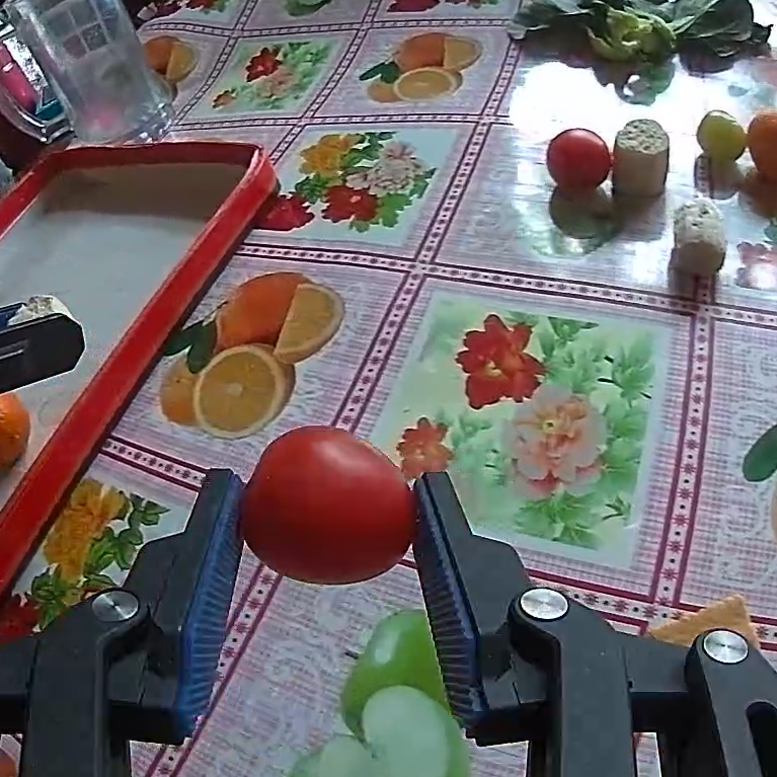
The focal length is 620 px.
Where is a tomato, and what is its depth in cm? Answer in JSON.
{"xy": [326, 509], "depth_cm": 10.8}
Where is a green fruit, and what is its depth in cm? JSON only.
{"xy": [399, 655], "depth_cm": 16.8}
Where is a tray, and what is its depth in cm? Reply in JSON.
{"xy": [130, 248], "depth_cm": 35.1}
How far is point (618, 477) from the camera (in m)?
0.184
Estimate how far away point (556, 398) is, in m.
0.212
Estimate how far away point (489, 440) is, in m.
0.209
